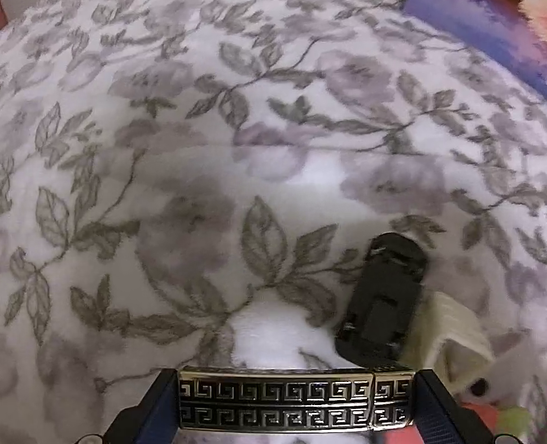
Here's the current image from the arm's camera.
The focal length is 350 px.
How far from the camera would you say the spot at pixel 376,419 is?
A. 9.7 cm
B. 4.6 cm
A
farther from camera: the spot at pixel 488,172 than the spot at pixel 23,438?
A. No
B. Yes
B
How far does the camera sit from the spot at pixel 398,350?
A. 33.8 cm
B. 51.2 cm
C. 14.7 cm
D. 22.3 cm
C
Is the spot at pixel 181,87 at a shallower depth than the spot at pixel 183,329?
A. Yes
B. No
B
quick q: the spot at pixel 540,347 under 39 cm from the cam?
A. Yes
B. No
A
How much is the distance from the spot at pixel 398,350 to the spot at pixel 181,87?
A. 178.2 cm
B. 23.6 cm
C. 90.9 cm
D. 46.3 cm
B
